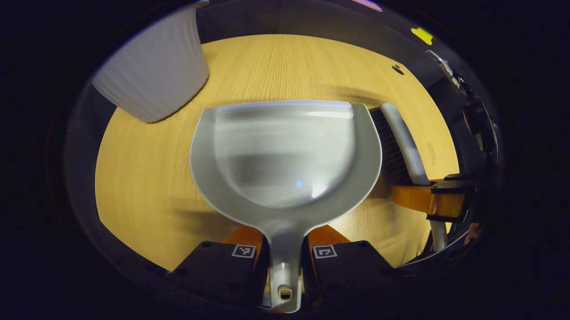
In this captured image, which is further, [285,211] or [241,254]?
[285,211]

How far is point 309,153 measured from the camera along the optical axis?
15.9 cm

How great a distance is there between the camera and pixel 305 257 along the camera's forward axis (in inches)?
3.06

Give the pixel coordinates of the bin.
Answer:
(152, 83)

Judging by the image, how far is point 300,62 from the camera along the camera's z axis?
0.200 m

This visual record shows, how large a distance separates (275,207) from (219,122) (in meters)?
0.135

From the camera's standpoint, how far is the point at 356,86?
0.192m

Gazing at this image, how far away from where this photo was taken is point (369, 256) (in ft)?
0.182

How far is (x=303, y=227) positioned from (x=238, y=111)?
0.156 metres

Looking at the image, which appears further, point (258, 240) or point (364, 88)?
point (364, 88)

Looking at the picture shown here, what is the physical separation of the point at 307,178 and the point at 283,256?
0.304 ft

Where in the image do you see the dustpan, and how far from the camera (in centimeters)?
[284, 151], 16.0 centimeters

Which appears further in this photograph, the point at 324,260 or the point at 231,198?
the point at 231,198

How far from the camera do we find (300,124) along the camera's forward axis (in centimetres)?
16.5

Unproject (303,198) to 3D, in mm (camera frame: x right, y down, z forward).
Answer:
(20, 46, 147)

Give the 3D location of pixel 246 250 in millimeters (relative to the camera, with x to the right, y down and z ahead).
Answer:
(-23, 63, 70)

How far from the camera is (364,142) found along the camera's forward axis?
15.0 centimetres

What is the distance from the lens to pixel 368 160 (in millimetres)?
138

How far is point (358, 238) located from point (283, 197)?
0.116 m

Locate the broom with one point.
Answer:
(403, 142)
